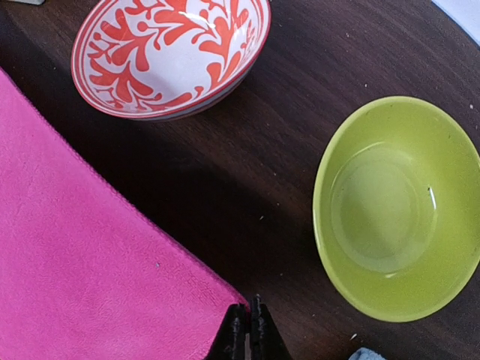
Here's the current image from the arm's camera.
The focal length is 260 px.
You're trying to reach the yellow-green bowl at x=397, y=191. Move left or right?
right
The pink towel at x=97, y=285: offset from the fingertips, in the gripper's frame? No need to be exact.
0.10 meters left; 0.04 meters down; 0.04 meters forward
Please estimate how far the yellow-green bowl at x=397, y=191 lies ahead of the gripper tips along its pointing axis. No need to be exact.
around 0.07 meters
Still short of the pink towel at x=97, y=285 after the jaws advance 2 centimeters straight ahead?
yes
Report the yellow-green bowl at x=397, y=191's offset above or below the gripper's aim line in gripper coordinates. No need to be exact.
0.02 meters up
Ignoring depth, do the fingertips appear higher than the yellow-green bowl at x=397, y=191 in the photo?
no
